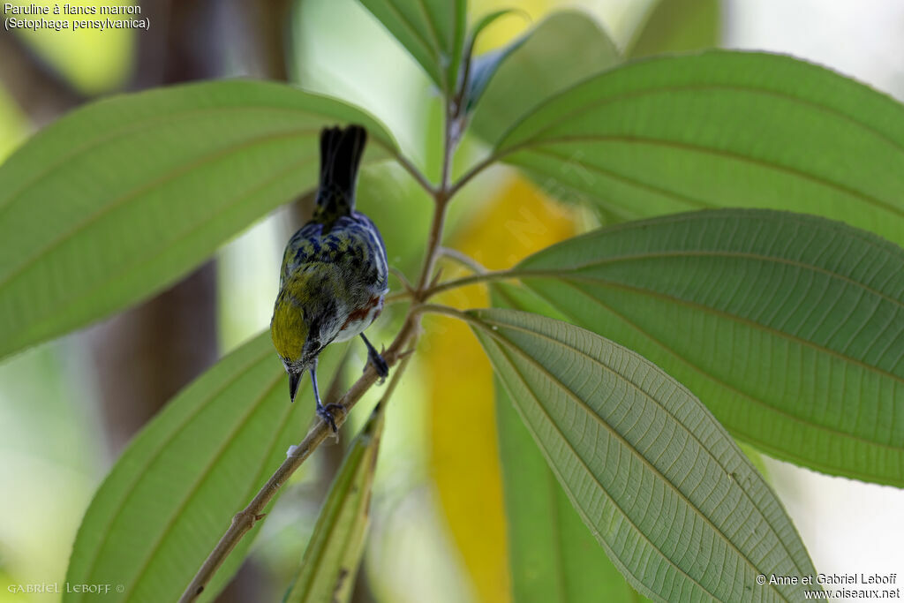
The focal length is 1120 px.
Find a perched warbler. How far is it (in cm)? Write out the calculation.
Location: (330, 272)
Edge pixels: (319, 413), (351, 125)
Apparent size = √((351 − 319)² + (413 − 125)²) = 290 px
Actual size ≈ 5.9 cm
Depth = focal length × actual size / apparent size = 1120 × 5.9 / 290 = 22.8 cm
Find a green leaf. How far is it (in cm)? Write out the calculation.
Location: (541, 71)
Edge pixels: (471, 126), (598, 26)
Apparent size = √((598 − 471)² + (126 − 26)²) = 162 px
Actual size ≈ 4.1 cm
Depth = focal length × actual size / apparent size = 1120 × 4.1 / 162 = 28.3 cm
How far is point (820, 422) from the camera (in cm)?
19.8
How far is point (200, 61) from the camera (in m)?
0.382
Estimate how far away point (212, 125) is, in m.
0.245
